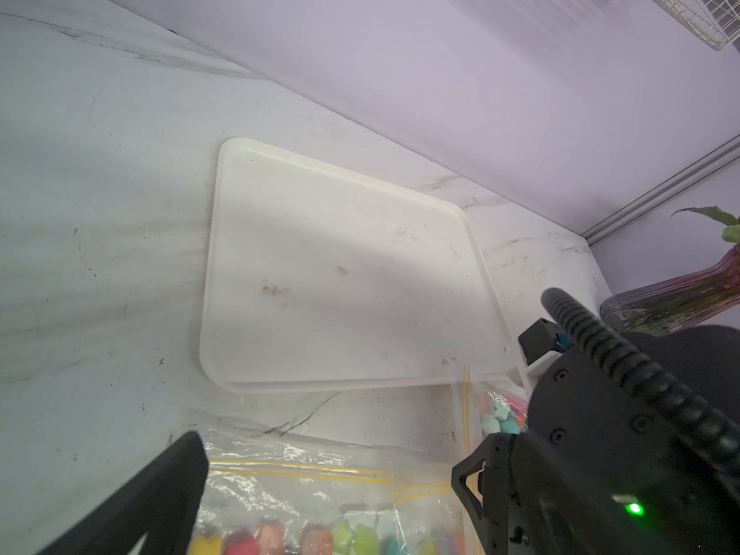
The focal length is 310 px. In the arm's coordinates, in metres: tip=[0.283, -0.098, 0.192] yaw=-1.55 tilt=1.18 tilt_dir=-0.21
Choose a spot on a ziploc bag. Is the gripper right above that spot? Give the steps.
Ziploc bag: at (290, 490)
Spot straight below the gripper: (247, 492)
Gap right in the picture ≈ 0.031 m
Gap up in the picture ≈ 0.002 m
Picture right, in the arm's axes = (cos(yaw), sin(yaw)) = (cos(-1.55), sin(-1.55)) = (0.021, -1.000)
Picture up, in the arm's axes = (-sin(yaw), cos(yaw)) = (1.000, 0.021)
Move = gap right × picture right + gap up × picture up = 0.031 × (0.021, -1.000) + 0.002 × (1.000, 0.021) = (0.003, -0.031) m
New position = tip + move = (0.283, -0.098) + (0.003, -0.031) = (0.286, -0.129) m
Length of the move = √(0.003² + (-0.031)²) = 0.031 m
Lined up (within 0.02 m)? 0.031 ≥ 0.02, so no
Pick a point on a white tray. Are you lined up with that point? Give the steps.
White tray: at (351, 297)
Spot straight below the gripper: (247, 492)
Gap right in the picture ≈ 0.072 m
Gap up in the picture ≈ 0.168 m
Picture right, in the arm's axes = (cos(yaw), sin(yaw)) = (cos(-1.55), sin(-1.55)) = (0.021, -1.000)
Picture up, in the arm's axes = (-sin(yaw), cos(yaw)) = (1.000, 0.021)
Move = gap right × picture right + gap up × picture up = 0.072 × (0.021, -1.000) + 0.168 × (1.000, 0.021) = (0.170, -0.068) m
New position = tip + move = (0.283, -0.098) + (0.170, -0.068) = (0.453, -0.166) m
Length of the move = √(0.170² + (-0.068)²) = 0.183 m
Lined up (within 0.02 m)? 0.183 ≥ 0.02, so no
